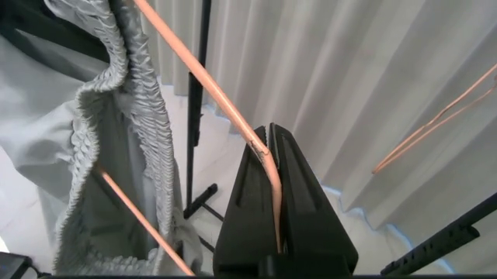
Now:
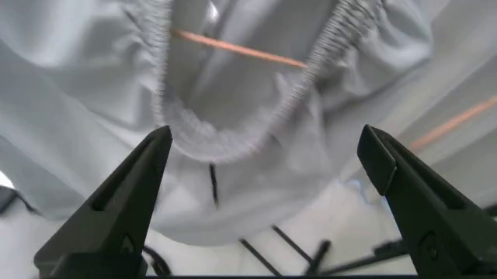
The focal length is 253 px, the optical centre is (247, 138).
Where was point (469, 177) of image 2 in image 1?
[460, 190]
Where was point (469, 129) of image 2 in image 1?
[447, 145]
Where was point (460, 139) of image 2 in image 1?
[442, 155]
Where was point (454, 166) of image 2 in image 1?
[444, 181]
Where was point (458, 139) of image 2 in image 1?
[440, 155]
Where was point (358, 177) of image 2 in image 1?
[358, 204]
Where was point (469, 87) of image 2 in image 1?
[437, 108]
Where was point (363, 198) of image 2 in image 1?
[367, 224]
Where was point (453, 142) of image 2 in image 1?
[437, 158]
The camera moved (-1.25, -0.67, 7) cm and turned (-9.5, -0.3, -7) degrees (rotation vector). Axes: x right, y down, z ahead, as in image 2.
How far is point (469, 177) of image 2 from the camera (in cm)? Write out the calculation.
In image 1: (460, 190)
Lens distortion: small
Without the rotation = (460, 190) rotated by (9.5, 0.3, 7) degrees = (451, 172)
Disparity in x = 451 - 469 = -18 px
Pixels from centre = 451 - 247 = 204 px
Depth = (focal length * move right - pixels from centre * move ahead) / disparity = (253 * (-1.25) - 204 * 7) / (-18) = (-316.25 - 1428) / (-18) = -1744.25 / (-18) = 96.9 cm
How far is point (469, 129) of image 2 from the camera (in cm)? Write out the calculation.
In image 1: (447, 145)
Lens distortion: small
Without the rotation = (447, 145) rotated by (9.5, 0.3, 7) degrees = (450, 128)
Disparity in x = 450 - 469 = -19 px
Pixels from centre = 450 - 247 = 203 px
Depth = (focal length * move right - pixels from centre * move ahead) / disparity = (253 * (-1.25) - 203 * 7) / (-19) = (-316.25 - 1421) / (-19) = -1737.25 / (-19) = 91.4 cm
